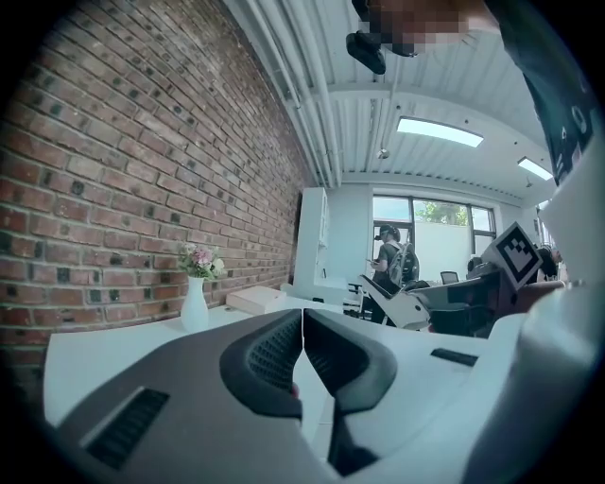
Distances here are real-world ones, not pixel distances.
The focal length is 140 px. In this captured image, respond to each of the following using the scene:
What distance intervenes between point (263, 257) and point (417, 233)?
131.06 inches

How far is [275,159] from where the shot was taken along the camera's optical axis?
118.9 cm

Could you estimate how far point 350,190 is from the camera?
297.4 centimetres

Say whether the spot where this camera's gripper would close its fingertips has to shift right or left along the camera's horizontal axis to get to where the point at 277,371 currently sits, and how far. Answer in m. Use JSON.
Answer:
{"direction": "left", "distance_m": 0.024}

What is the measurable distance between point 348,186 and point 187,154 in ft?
10.056

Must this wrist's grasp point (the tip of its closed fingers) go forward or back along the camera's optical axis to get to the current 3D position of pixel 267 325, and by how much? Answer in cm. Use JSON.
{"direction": "back", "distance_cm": 3.5}

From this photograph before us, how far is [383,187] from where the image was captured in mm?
2783

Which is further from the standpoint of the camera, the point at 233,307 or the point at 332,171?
the point at 332,171

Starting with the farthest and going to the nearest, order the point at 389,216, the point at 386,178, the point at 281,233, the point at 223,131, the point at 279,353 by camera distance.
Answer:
the point at 389,216 → the point at 386,178 → the point at 281,233 → the point at 223,131 → the point at 279,353

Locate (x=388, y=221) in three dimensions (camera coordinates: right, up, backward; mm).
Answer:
(1942, 387, -2880)

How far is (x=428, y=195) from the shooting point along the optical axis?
2.603m

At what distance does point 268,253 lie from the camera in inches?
47.81

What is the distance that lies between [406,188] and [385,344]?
3.612 metres

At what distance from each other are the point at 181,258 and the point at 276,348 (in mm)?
550

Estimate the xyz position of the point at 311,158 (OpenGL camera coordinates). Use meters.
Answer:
(0.166, 1.320, -2.156)

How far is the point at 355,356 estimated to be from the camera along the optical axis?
0.053 meters

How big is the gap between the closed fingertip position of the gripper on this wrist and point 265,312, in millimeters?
658

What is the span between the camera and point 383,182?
2716mm

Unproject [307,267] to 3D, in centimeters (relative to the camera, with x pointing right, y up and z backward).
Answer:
(7.4, -33.7, -164.3)

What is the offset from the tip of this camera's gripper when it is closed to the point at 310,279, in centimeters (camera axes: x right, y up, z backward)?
(9.8, -41.1, -150.2)

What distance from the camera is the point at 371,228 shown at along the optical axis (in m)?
2.764

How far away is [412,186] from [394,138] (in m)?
1.357

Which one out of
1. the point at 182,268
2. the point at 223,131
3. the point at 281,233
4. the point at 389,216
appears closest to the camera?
the point at 182,268

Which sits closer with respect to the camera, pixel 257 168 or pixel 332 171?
pixel 257 168

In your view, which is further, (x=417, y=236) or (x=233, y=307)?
(x=417, y=236)

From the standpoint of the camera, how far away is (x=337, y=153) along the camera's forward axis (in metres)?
1.912

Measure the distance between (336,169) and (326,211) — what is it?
32.54 inches
